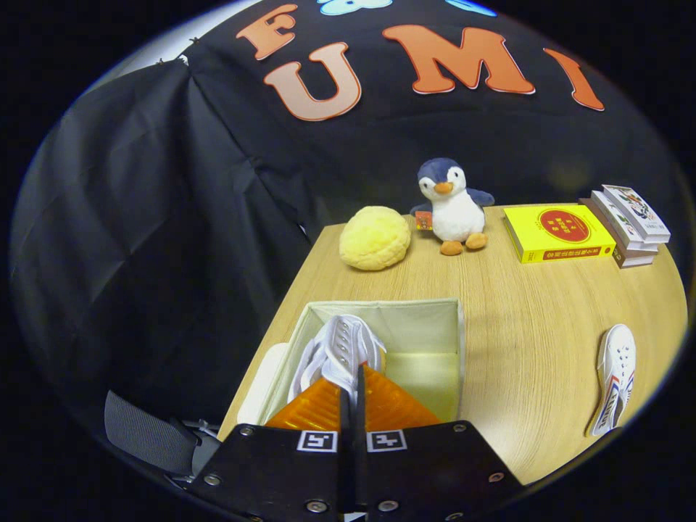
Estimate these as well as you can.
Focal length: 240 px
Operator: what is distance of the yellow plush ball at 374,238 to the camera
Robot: 46.8 centimetres
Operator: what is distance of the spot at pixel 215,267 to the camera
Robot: 83.3 centimetres
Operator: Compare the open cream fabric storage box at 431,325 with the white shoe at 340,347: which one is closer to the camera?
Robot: The white shoe
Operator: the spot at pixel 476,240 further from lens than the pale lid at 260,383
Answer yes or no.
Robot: Yes
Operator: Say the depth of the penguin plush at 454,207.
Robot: 44.2 centimetres
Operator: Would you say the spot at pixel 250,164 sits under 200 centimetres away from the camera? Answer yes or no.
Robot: Yes
